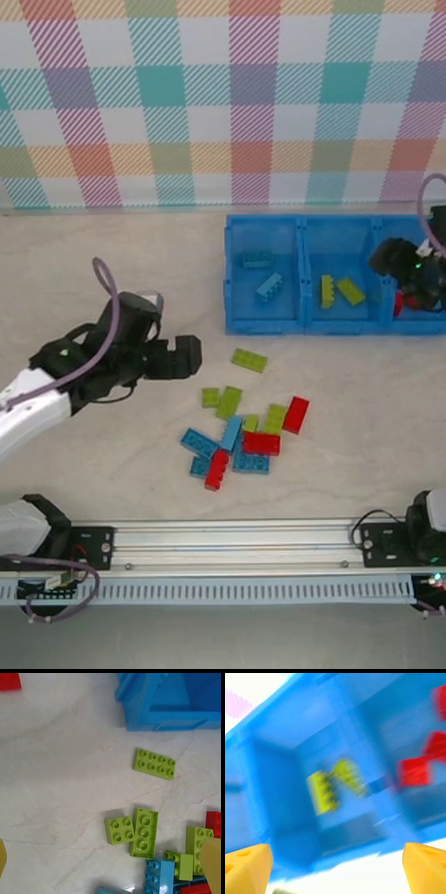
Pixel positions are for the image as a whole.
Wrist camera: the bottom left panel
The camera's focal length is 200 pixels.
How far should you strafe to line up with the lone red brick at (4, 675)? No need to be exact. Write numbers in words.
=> Twelve centimetres to the left.
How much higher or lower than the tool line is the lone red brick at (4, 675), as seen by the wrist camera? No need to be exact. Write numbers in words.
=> Eight centimetres up.
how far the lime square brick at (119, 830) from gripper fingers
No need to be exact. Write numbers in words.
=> Sixteen centimetres.
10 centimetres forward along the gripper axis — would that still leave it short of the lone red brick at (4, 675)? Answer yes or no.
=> Yes.
